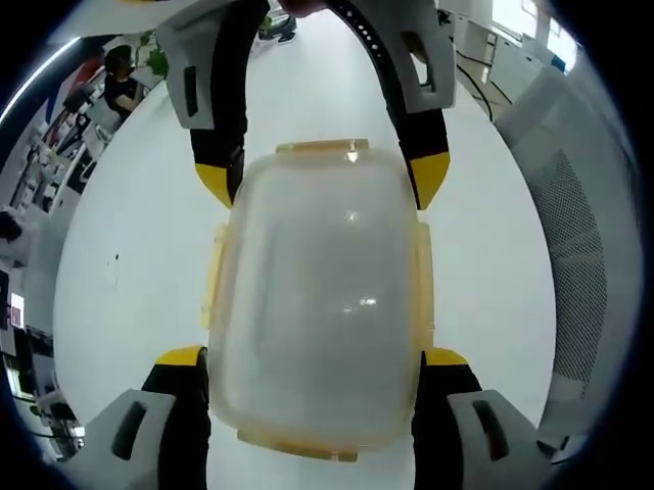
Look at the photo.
The point at (211, 114) — depth in centimeters? Tell me briefly.
=> Approximately 7.4cm.
The point at (278, 70) — depth in centimeters? Tell me briefly.
=> Approximately 33.5cm.
The point at (190, 216) — depth in centimeters? Tell me briefly.
=> Approximately 22.4cm.
The point at (260, 82) — depth in centimeters? Tell me briefly.
=> Approximately 32.6cm.
The point at (463, 149) — depth in centimeters? Tell me briefly.
=> Approximately 19.8cm.
